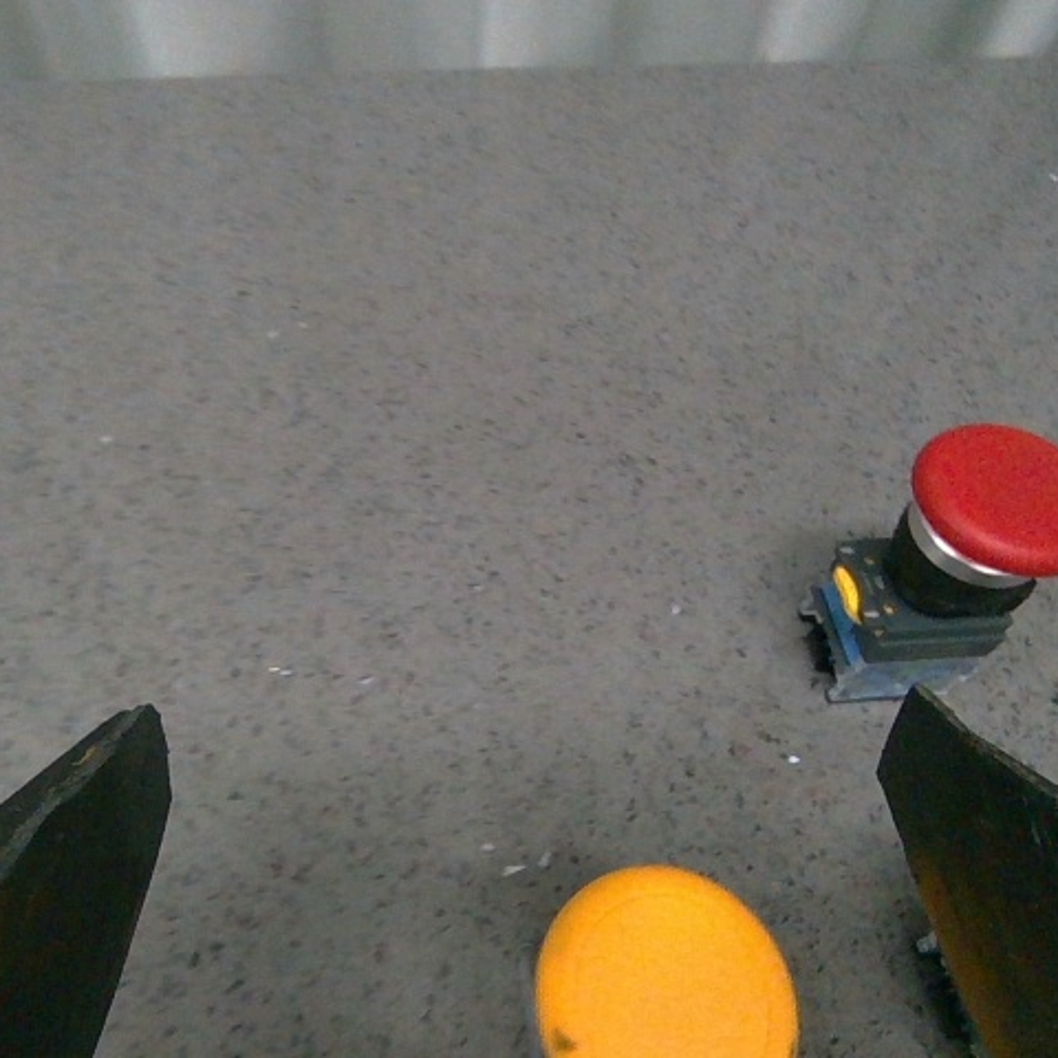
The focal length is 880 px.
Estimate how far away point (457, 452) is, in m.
0.286
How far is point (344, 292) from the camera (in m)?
0.335
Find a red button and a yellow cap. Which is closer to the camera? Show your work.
Red button: pixel (1001, 494), depth ≈ 18.1 cm
Yellow cap: pixel (655, 968), depth ≈ 12.8 cm
Compare the depths: 12.8 < 18.1
Closer to the camera: yellow cap
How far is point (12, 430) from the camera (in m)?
0.292
